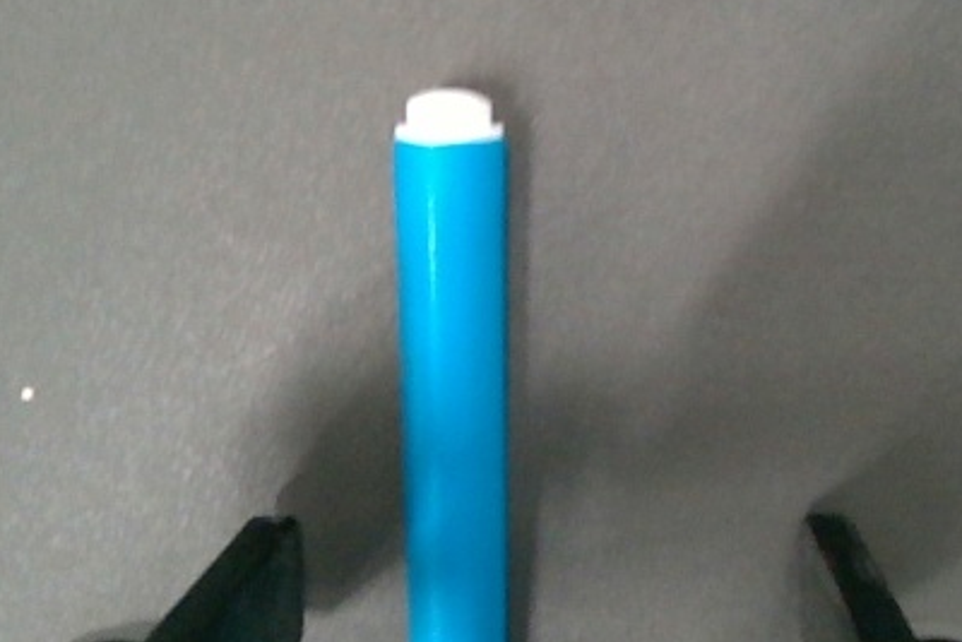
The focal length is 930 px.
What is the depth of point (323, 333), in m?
0.14
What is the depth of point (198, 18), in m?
0.13
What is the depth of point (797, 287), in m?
0.14
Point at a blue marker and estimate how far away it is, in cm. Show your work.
Position in the image: (455, 441)
Opposite edges: (405, 446), (506, 444)
Span in the image = √((506 - 405)² + (446 - 444)²) = 101 px
True span ≈ 1.4 cm
Distance from the camera = focal length × true span / span in the image = 930 × 1.4 / 101 = 12.9 cm
